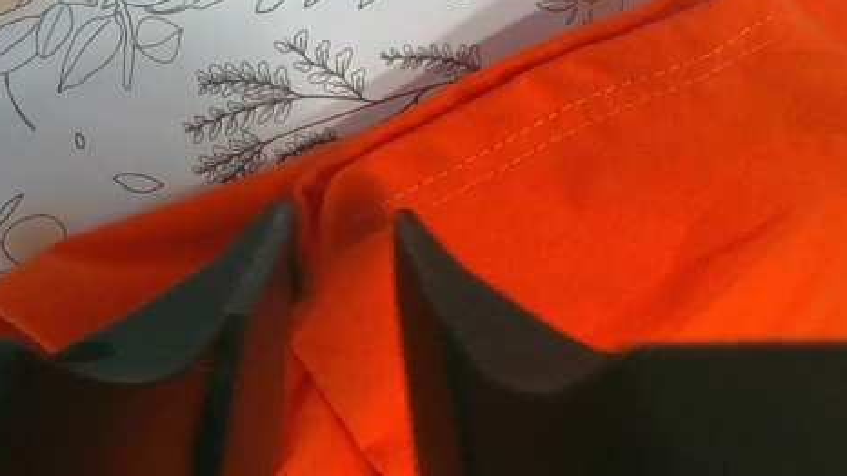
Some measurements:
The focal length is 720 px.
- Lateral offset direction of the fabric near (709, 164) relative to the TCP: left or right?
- Hmm, right.
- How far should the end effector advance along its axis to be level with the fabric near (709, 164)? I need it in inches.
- It's 1.0 in.
